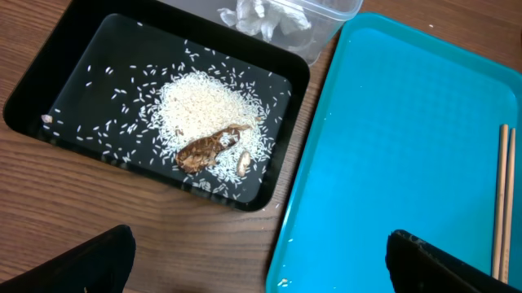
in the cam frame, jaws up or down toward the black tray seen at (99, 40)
Should be up.

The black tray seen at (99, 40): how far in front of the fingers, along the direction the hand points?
About 26.3 centimeters along the axis.

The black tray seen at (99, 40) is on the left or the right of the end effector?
My answer: left.

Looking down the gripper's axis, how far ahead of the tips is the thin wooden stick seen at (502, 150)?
Something like 25.4 centimeters.

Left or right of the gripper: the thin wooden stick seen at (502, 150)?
The thin wooden stick seen at (502, 150)? right.

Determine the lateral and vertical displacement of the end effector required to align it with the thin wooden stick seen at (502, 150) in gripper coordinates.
It's 33.3 centimeters right and 9.1 centimeters down in the gripper's frame.

